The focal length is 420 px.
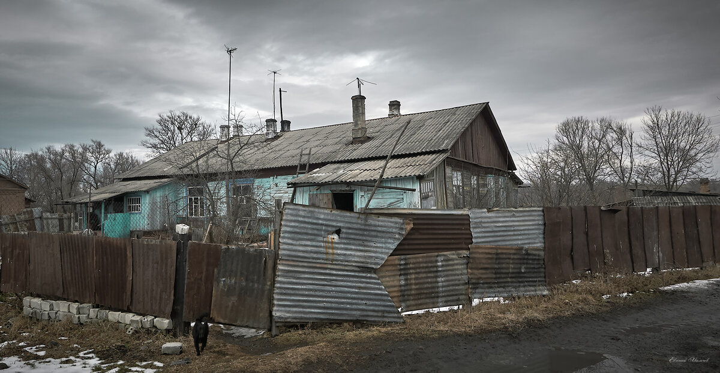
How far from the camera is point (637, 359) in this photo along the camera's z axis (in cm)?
450

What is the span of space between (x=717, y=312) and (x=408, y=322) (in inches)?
188

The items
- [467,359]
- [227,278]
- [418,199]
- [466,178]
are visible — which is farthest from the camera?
[466,178]

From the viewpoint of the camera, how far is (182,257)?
568cm

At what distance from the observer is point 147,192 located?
2100 cm

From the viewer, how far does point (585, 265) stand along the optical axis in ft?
25.4

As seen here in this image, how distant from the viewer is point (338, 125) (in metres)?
22.2

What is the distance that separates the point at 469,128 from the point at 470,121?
473 millimetres

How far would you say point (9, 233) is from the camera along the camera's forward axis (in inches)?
309

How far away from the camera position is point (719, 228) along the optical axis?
9867 mm

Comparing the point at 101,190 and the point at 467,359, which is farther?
the point at 101,190

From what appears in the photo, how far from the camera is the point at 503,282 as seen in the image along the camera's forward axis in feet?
22.4

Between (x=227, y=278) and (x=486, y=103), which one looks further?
(x=486, y=103)

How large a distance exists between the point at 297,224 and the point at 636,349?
4.33 m

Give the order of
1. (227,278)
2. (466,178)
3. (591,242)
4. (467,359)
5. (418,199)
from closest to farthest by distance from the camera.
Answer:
(467,359)
(227,278)
(591,242)
(418,199)
(466,178)

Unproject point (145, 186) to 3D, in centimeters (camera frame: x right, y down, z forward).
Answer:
(-1092, 0, 2116)

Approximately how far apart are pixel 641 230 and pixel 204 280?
8.59m

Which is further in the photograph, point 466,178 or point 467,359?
point 466,178

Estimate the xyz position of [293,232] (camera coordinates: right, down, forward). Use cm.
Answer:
(-90, 62, 559)

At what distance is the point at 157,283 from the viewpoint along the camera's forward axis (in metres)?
5.79

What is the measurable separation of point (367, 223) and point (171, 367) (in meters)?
2.97

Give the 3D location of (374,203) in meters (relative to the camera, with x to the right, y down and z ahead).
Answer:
(0.54, 0.63, 15.15)

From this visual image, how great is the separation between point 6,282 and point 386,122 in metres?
15.7
